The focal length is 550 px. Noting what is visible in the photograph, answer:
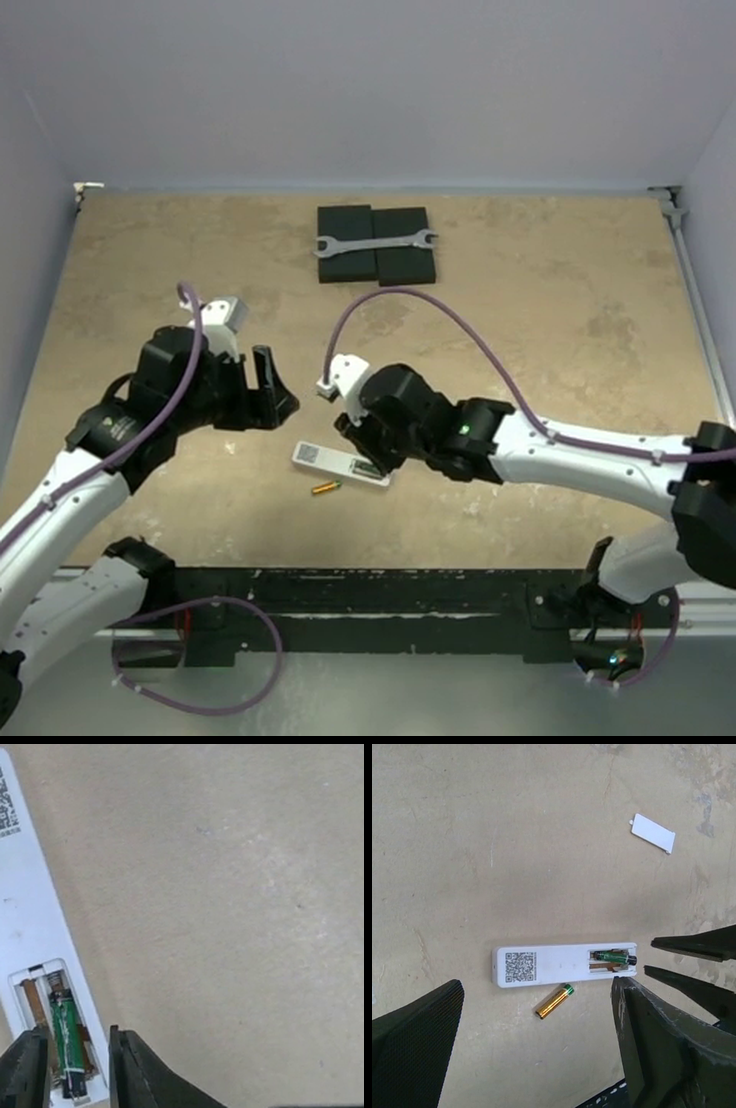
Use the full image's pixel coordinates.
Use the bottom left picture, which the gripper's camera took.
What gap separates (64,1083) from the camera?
0.207 metres

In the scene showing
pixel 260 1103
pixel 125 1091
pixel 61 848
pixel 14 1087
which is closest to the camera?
pixel 14 1087

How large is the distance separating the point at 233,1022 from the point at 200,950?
3.6 cm

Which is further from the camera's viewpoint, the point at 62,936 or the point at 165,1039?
the point at 165,1039

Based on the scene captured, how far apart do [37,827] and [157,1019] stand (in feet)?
0.328

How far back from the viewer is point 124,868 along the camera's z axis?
23.8 centimetres

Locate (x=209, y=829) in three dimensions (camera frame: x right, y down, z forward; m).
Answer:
(0.011, -0.042, 0.246)

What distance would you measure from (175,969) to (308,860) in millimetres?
77

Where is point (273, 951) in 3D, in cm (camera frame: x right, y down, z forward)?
(3.9, 1.2, 25.3)

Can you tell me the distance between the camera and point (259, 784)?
0.251 m

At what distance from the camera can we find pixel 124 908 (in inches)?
9.37

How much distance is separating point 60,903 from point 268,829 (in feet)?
0.321

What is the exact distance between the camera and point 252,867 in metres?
0.250

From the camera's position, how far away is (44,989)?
213mm

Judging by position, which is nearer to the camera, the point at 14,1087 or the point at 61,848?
the point at 14,1087

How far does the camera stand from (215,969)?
0.247 meters

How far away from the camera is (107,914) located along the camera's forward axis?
0.776 feet
